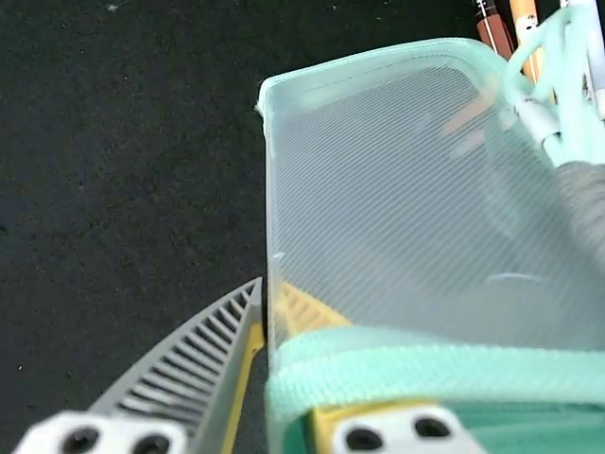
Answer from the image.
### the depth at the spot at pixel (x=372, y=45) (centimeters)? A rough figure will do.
24

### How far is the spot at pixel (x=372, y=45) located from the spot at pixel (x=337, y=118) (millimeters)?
43

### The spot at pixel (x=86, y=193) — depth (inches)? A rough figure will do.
11

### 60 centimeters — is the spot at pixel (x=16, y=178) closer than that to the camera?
yep

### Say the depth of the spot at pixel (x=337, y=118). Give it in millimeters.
252

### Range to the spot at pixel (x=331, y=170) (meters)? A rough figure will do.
0.24

